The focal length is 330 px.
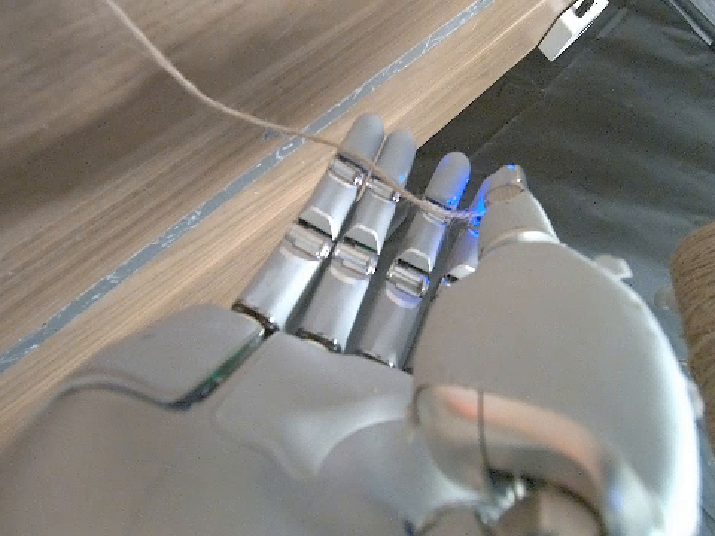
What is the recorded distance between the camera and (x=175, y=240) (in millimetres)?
267

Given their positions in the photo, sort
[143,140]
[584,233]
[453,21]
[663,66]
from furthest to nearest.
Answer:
[663,66], [584,233], [453,21], [143,140]

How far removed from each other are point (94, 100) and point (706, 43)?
114.7 cm

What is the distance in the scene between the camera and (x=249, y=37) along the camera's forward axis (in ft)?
0.590

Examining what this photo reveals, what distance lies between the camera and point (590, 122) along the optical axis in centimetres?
66.0

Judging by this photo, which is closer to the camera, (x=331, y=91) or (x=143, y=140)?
(x=143, y=140)

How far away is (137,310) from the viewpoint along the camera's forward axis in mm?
306

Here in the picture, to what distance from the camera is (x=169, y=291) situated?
32.0 cm

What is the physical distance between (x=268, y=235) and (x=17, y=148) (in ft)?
0.835

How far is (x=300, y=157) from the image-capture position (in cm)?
31.0

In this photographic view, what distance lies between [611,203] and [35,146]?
0.778m

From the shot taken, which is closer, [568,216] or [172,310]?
[172,310]

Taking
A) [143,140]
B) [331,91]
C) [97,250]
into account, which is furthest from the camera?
[331,91]

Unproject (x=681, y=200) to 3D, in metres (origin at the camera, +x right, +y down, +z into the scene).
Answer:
(0.662, -0.128, 0.616)

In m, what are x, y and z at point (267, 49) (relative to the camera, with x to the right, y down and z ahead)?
(-0.049, -0.112, 0.194)

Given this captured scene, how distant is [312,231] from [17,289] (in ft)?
0.616

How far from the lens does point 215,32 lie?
165mm

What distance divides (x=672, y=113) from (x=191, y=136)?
947 mm

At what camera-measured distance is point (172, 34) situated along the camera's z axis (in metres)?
0.152

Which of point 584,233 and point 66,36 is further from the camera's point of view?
point 584,233

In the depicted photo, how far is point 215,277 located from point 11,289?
0.598 ft

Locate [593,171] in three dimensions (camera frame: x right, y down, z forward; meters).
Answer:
(0.474, -0.177, 0.623)

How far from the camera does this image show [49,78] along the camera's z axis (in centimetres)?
13.4
